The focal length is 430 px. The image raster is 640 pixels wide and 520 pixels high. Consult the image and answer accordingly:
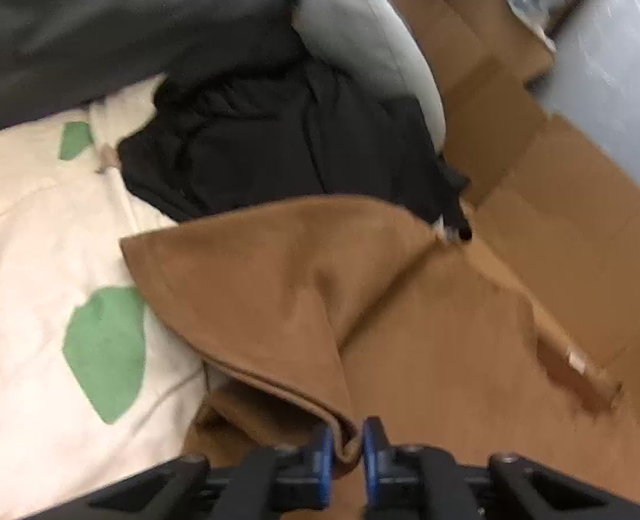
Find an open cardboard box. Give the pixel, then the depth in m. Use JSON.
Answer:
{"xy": [583, 207], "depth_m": 0.511}

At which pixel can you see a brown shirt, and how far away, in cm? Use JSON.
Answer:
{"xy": [408, 322], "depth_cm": 31.9}

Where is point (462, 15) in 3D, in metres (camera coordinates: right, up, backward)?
(0.185, 0.340, -0.499)

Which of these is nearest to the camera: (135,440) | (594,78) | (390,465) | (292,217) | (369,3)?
(390,465)

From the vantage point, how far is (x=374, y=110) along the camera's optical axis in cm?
36.1

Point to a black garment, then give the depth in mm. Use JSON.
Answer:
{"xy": [279, 148], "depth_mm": 330}

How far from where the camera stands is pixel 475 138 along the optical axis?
569 mm

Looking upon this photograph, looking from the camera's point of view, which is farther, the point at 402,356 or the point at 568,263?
the point at 568,263

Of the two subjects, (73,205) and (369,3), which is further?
(369,3)

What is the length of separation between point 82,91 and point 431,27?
1.466 feet

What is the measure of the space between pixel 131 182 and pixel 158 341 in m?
0.137

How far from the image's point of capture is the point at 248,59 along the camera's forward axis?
34.8 cm

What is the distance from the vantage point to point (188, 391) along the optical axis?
0.215m

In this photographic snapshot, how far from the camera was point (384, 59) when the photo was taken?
36.2cm

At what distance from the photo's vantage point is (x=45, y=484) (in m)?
0.142

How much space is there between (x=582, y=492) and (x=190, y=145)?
330mm

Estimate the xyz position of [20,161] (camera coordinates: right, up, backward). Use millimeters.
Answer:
(-235, 84, -273)

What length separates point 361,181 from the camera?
34.3 cm

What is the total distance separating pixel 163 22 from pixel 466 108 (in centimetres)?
41.5

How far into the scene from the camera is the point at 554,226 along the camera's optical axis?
54.1cm
